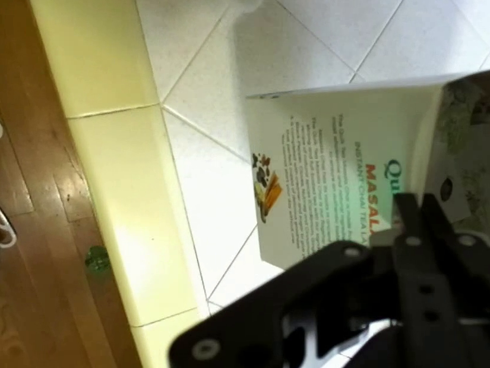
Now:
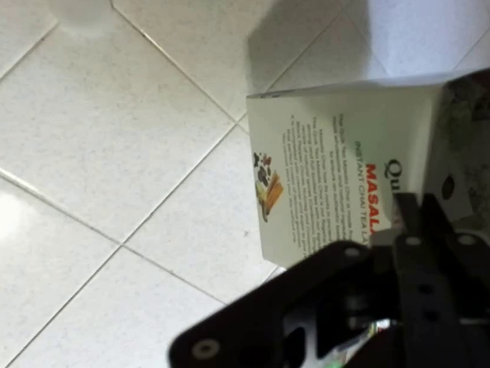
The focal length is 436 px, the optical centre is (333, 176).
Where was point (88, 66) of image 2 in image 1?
[250, 38]
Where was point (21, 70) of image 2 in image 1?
[207, 46]
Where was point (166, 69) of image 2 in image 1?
[301, 33]
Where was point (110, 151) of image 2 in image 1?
hidden
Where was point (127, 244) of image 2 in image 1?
hidden
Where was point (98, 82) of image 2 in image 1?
[257, 50]
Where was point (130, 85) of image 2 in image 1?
[279, 50]
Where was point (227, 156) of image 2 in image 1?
hidden
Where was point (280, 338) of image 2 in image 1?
on the gripper
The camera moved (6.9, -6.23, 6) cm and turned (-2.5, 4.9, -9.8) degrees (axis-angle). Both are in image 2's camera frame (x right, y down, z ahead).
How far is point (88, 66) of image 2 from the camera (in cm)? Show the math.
Same point in image 1: (250, 38)
Lens distortion: small
Without the rotation = (250, 38) rotated by (2.5, -4.9, 9.8) degrees = (237, -2)
Shift in x = 237 - 88 = 149 px
Pixels from centre = 237 - 333 = -96 px
Depth = (focal length × move right - pixels from centre × move ahead) / shift = (436 × 6.9 - (-96) × 6) / 149 = (3008.4 - (-576)) / 149 = 3584.4 / 149 = 24.1 cm
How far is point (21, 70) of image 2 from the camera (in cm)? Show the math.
Same point in image 1: (207, 46)
Lens distortion: small
Without the rotation = (207, 46) rotated by (2.5, -4.9, 9.8) degrees = (190, -3)
Shift in x = 190 - 21 = 169 px
Pixels from centre = 190 - 333 = -143 px
Depth = (focal length × move right - pixels from centre × move ahead) / shift = (436 × 6.9 - (-143) × 6) / 169 = (3008.4 - (-858)) / 169 = 3866.4 / 169 = 22.9 cm
